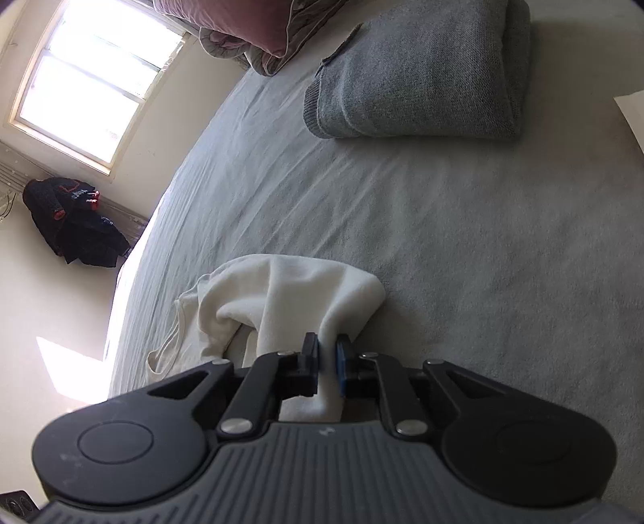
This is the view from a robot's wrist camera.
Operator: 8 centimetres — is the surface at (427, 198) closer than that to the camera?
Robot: Nope
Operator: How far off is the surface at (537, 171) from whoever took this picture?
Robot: About 12.0 centimetres
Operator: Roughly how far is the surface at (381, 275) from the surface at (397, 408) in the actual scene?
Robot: About 11.4 centimetres
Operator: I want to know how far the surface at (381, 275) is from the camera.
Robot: About 17.3 centimetres
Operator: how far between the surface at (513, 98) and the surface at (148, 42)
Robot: About 269.1 centimetres
